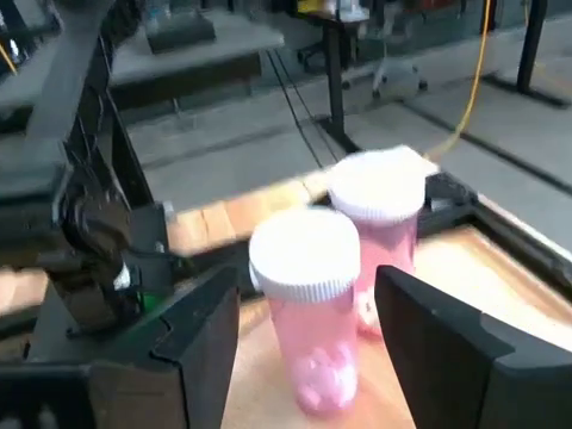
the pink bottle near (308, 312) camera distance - 0.09 m.
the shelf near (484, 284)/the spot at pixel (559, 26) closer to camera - The shelf near (484, 284).
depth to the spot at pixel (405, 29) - 2.91 m.
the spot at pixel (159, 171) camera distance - 2.50 m.
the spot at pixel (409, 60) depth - 3.31 m.
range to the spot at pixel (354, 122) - 2.67 m.
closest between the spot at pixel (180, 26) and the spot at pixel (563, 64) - The spot at pixel (180, 26).
